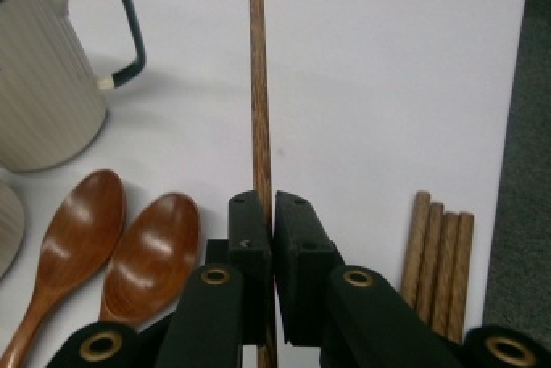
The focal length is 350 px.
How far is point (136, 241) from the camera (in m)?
0.18
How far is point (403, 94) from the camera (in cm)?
23.1
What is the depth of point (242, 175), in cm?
20.7
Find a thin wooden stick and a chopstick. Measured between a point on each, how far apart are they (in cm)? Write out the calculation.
Thin wooden stick: at (422, 197), depth ~ 18.2 cm
Chopstick: at (434, 283), depth ~ 16.0 cm
Offset in the image plane ~ 4.0 cm
Depth offset = 18.2 - 16.0 = 2.2 cm
Straight-line distance = sqrt(offset in the image plane**2 + depth offset**2) = sqrt(4.0**2 + 2.2**2) = 4.6 cm
